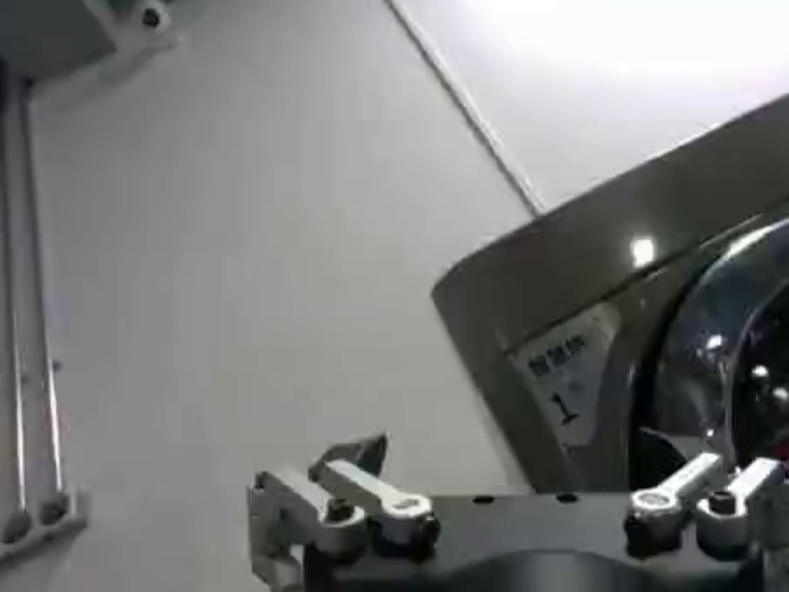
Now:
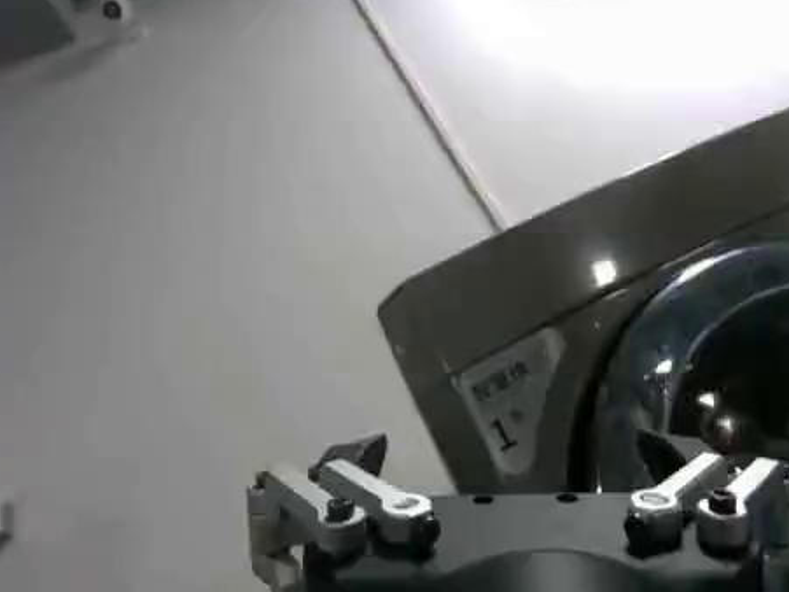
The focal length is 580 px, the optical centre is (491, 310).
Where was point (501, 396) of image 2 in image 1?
[559, 371]
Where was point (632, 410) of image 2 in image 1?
[690, 383]
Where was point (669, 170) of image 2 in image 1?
[717, 140]
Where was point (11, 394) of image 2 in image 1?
[77, 391]
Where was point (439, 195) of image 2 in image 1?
[476, 182]
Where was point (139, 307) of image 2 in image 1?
[190, 303]
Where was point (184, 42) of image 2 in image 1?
[220, 45]
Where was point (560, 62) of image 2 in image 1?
[591, 42]
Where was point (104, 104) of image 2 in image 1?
[147, 109]
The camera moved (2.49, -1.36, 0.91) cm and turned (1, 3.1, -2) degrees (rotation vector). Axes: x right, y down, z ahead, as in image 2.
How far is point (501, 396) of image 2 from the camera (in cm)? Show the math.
Same point in image 1: (559, 371)
Lens distortion: small
Corrected for the turn = (559, 371) rotated by (-1, -3.1, 2) degrees = (525, 383)
Disparity in x = 525 - 501 = 24 px
Pixels from centre = 525 - 491 = 34 px
Depth = (focal length * move right - pixels from centre * move ahead) / disparity = (580 * 2.49 - 34 * 0.91) / 24 = (1444.2 - 30.94) / 24 = 1413.26 / 24 = 58.9 cm
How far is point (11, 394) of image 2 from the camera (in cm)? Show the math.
Same point in image 1: (77, 391)
Lens distortion: small
Corrected for the turn = (77, 391) rotated by (-1, -3.1, 2) degrees = (24, 389)
Disparity in x = 24 - 11 = 13 px
Pixels from centre = 24 - 491 = -467 px
Depth = (focal length * move right - pixels from centre * move ahead) / disparity = (580 * 2.49 - (-467) * 0.91) / 13 = (1444.2 - (-424.97)) / 13 = 1869.17 / 13 = 143.8 cm
